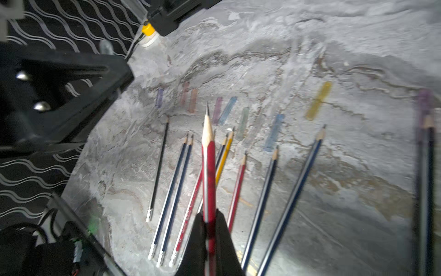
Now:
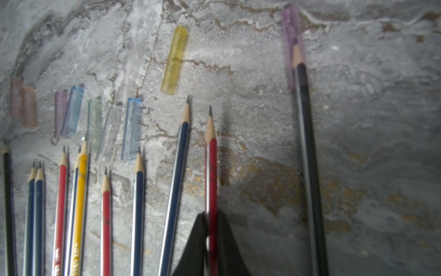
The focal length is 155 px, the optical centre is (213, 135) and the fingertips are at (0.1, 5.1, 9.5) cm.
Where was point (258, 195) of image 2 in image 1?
[373, 201]
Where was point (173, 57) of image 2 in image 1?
[316, 98]
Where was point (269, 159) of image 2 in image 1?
[388, 181]
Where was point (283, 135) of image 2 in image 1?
[404, 169]
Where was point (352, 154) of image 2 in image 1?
out of view
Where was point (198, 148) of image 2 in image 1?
[325, 158]
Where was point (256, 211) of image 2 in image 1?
[370, 211]
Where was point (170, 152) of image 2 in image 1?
[300, 154]
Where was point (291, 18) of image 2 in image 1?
[426, 97]
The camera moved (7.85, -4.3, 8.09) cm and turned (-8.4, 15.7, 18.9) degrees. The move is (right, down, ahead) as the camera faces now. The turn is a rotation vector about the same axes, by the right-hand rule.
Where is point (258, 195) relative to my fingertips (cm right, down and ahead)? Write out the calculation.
Match in image 1: (373, 201)
Lens distortion: small
With the camera's turn undone = (373, 201) rotated by (8.4, -15.7, -18.9) degrees = (307, 129)
Disparity in y = 129 - 195 = -66 px
Pixels from centre = 129 - 135 = -6 px
Depth = (focal length * move down - pixels from centre * move ahead) / disparity = (155 * (-4.3) - (-6) * 8.09) / (-66) = (-666.5 - (-48.54)) / (-66) = -617.96 / (-66) = 9.4 cm
Right of the camera: about 2.7 cm
Down from the camera: about 3.4 cm
From the fingertips = (right, down, depth) - fingertips = (2.7, 3.4, 9.4) - (0.1, 5.1, 9.5) = (2.6, -1.7, -0.1) cm
Would closing now pinch that exact spot? maybe
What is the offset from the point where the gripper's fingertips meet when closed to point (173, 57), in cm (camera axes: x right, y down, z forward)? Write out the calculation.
Match in image 1: (316, 98)
Lens distortion: small
With the camera's turn undone = (316, 98) rotated by (8.4, -15.7, -18.9) degrees = (248, 56)
Disparity in x = 248 - 173 = 75 px
Pixels from centre = 248 - 213 = 35 px
Depth = (focal length * move right - pixels from centre * move ahead) / disparity = (155 * 7.85 - 35 * 8.09) / 75 = (1216.75 - 283.15) / 75 = 933.6 / 75 = 12.4 cm
Right of the camera: about -3.2 cm
Down from the camera: about -5.9 cm
From the fingertips = (right, down, depth) - fingertips = (-3.2, -5.9, 12.4) - (0.1, 5.1, 9.5) = (-3.3, -11.0, 2.9) cm
Would closing now pinch that exact spot? no
